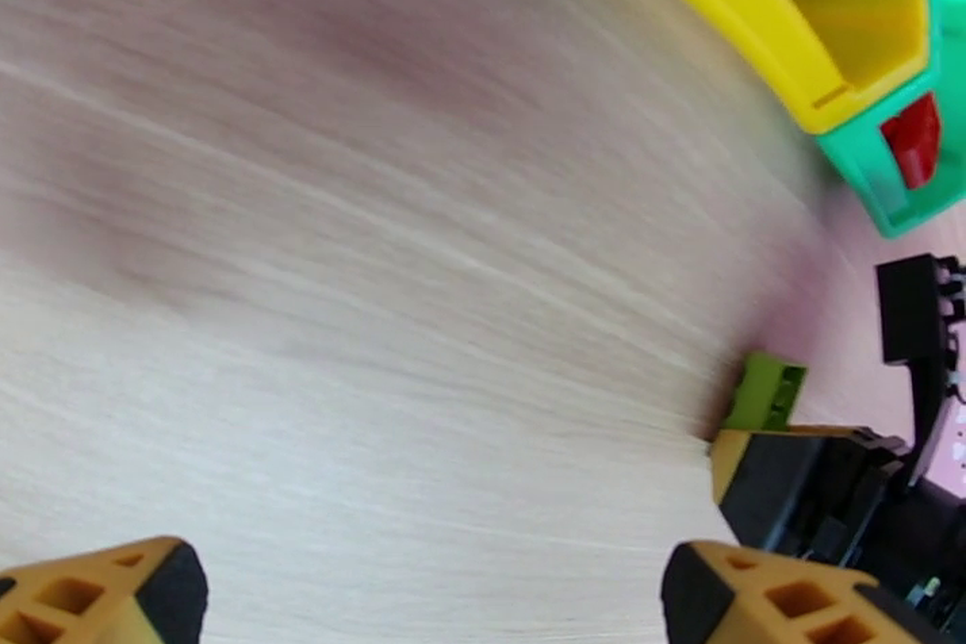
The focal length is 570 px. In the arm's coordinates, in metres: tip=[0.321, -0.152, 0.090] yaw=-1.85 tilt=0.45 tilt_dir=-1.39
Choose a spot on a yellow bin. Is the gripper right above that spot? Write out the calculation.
Yellow bin: pixel (832, 29)
Where the gripper would land: (323, 391)
Error right in the picture ≈ 0.200 m
Error up in the picture ≈ 0.134 m
Picture right, in the arm's axes = (cos(yaw), sin(yaw)) = (cos(-1.85), sin(-1.85)) = (-0.276, -0.961)
Picture up, in the arm's axes = (-sin(yaw), cos(yaw)) = (0.961, -0.276)
Move = error right · picture right + error up · picture up = 0.200 · (-0.276, -0.961) + 0.134 · (0.961, -0.276) = (0.074, -0.229) m
New position = tip + move = (0.321, -0.152) + (0.074, -0.229) = (0.395, -0.381) m
Distance to move = √(0.074² + (-0.229)²) = 0.241 m
Lined up (within 0.02 m)? 0.241 ≥ 0.02, so no
